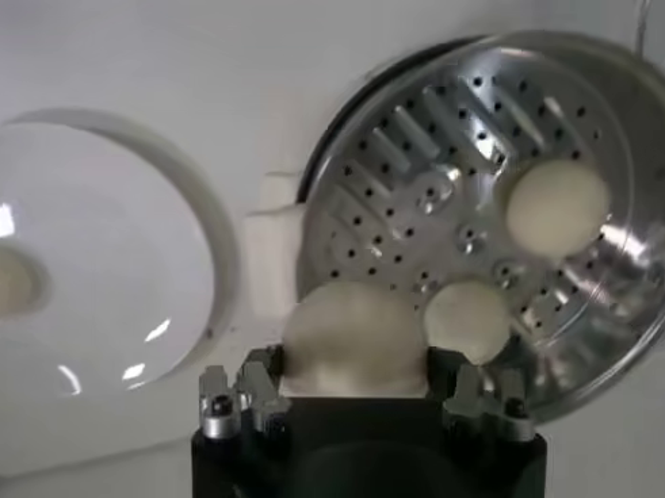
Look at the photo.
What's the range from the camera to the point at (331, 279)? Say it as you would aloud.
Thirty-eight centimetres

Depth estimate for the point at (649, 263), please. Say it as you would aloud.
Thirty-six centimetres

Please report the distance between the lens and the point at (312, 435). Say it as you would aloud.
Fifteen centimetres

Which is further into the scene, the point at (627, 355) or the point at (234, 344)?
The point at (234, 344)

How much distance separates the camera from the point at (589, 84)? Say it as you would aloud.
Thirty-three centimetres

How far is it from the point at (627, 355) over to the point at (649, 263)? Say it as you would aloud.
Eight centimetres

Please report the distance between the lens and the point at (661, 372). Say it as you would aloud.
Fifty-seven centimetres

